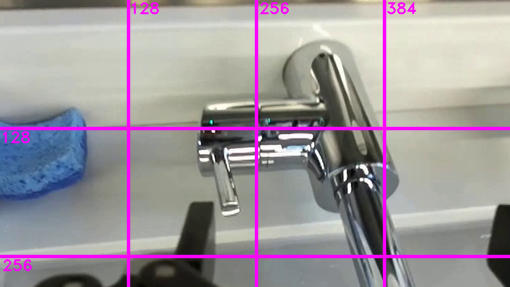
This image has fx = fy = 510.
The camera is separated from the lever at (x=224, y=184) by 12.3 inches.
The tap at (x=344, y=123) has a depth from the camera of 12.6 inches.
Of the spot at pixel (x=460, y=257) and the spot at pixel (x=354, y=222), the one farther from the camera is the spot at pixel (x=460, y=257).
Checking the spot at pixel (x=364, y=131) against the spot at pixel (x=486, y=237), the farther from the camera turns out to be the spot at pixel (x=486, y=237).
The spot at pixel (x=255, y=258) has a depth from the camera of 13.5 inches.
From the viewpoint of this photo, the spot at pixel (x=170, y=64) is 14.0 inches away.
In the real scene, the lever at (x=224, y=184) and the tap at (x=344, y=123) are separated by 3.3 inches, point to point.
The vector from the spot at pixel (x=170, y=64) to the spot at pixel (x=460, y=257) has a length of 9.6 inches.
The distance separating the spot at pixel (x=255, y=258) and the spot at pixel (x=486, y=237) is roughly 6.8 inches.
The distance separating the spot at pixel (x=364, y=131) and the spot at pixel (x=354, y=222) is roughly 2.3 inches.
